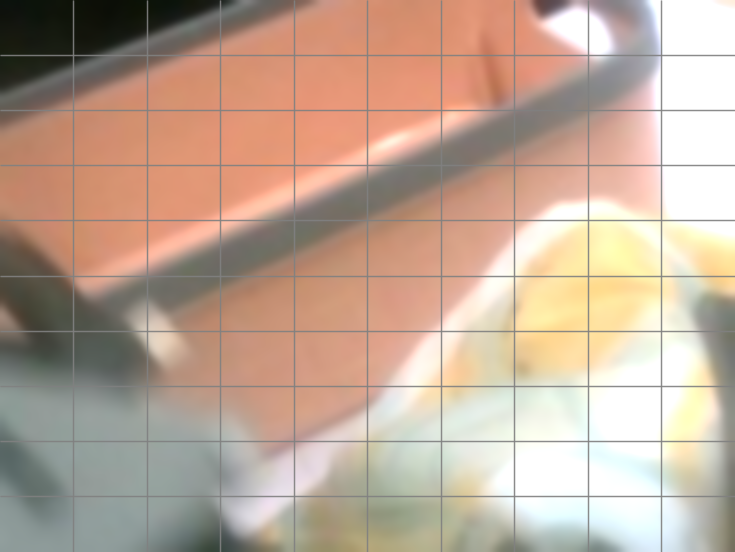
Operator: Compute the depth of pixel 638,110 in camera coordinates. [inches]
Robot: about 14.3 in
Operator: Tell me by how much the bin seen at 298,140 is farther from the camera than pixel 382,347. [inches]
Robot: about 5.9 in
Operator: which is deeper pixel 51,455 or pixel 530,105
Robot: pixel 530,105
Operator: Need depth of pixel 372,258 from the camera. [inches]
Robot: about 13.9 in
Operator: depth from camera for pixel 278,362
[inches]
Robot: about 14.2 in
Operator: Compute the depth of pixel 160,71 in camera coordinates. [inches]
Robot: about 19.6 in
